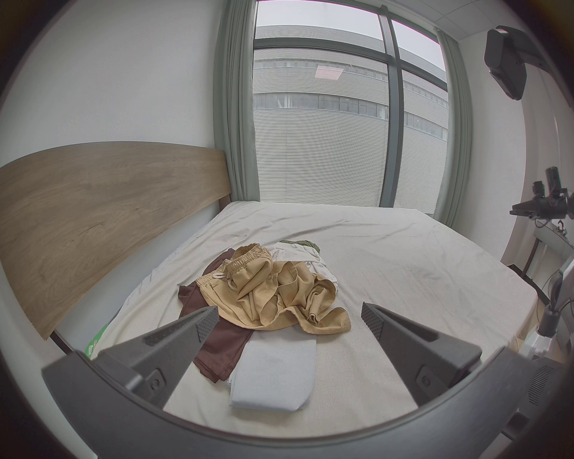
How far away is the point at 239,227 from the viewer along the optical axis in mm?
838

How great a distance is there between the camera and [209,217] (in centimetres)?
109.5

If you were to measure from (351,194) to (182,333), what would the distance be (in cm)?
166.2

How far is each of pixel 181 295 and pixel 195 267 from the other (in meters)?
0.156

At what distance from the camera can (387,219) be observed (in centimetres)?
103.7

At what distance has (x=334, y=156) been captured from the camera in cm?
136.7

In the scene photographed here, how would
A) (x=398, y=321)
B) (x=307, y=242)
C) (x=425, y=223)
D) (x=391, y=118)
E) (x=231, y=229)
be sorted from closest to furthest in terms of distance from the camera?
(x=398, y=321)
(x=307, y=242)
(x=231, y=229)
(x=425, y=223)
(x=391, y=118)

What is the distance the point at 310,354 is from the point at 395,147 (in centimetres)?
174.7

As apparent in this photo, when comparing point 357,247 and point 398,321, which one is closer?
point 398,321

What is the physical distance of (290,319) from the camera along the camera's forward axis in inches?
12.57

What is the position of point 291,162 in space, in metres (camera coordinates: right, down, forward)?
(0.039, -0.637, 1.391)

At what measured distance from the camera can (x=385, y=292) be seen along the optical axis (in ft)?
1.409

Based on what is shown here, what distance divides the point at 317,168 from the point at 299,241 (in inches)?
39.75

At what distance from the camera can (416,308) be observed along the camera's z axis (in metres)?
0.351

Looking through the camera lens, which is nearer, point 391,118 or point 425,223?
point 425,223

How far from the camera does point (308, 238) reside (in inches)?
29.79

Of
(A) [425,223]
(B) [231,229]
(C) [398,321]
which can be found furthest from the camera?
(A) [425,223]

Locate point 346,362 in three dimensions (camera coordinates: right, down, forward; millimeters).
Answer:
(125, 278, 248)

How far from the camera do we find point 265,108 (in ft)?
3.924

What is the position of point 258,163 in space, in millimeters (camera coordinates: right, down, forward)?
(-273, -634, 1387)

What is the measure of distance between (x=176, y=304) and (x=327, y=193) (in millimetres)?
1463

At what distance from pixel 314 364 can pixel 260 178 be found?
4.755ft

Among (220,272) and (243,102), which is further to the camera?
(243,102)
